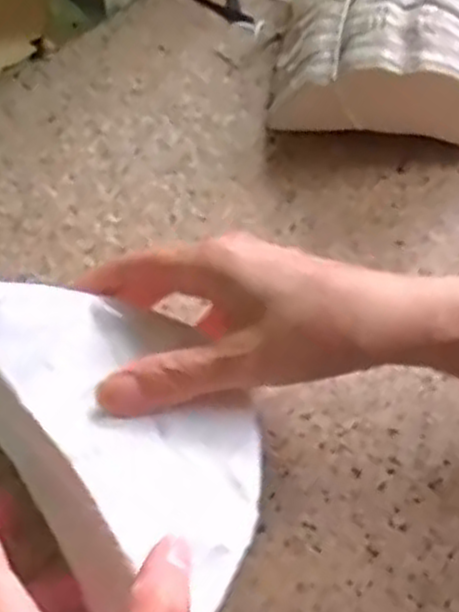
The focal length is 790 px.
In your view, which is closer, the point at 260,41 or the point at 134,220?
the point at 134,220

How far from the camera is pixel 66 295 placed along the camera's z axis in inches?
12.51

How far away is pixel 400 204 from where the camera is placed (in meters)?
0.42

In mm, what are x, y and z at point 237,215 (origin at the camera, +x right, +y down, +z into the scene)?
(4, -49, 423)

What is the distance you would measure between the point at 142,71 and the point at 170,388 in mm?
250

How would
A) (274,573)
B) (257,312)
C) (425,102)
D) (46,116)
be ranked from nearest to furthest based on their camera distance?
(257,312) → (274,573) → (425,102) → (46,116)

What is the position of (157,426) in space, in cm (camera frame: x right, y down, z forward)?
(-2.6, 4.5, 30.0)

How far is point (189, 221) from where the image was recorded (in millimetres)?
420

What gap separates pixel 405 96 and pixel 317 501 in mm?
210

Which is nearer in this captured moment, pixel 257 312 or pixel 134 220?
pixel 257 312

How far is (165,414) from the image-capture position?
11.91 inches

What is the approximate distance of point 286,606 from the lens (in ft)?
1.08

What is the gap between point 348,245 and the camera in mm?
412

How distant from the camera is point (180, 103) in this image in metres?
0.46

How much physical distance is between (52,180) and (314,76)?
0.502ft

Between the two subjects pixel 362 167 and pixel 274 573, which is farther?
pixel 362 167

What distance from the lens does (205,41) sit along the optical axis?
48.3 cm

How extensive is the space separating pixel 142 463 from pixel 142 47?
0.955ft

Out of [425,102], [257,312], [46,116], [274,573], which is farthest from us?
[46,116]

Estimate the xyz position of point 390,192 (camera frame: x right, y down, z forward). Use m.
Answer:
(0.089, -0.063, 0.427)

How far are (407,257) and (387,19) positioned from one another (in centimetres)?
12.6

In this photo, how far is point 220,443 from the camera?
299 mm
